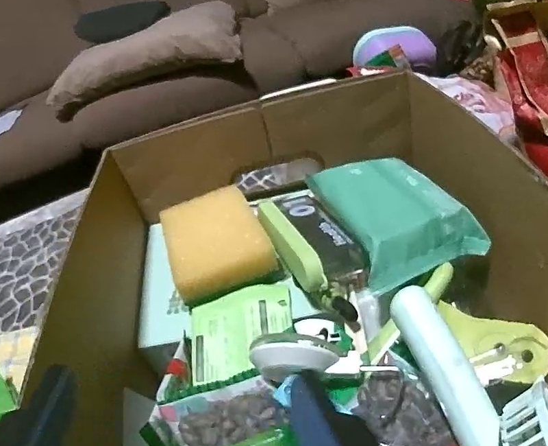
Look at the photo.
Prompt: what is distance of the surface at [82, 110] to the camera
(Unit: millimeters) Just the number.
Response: 1011

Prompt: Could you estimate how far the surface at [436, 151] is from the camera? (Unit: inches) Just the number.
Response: 13.0

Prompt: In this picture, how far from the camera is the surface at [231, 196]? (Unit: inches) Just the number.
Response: 13.5

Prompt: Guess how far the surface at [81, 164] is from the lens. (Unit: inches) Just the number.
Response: 41.8

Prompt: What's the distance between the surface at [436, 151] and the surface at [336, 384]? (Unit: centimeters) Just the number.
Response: 21.1

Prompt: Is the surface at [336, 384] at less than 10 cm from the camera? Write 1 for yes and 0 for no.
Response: 0

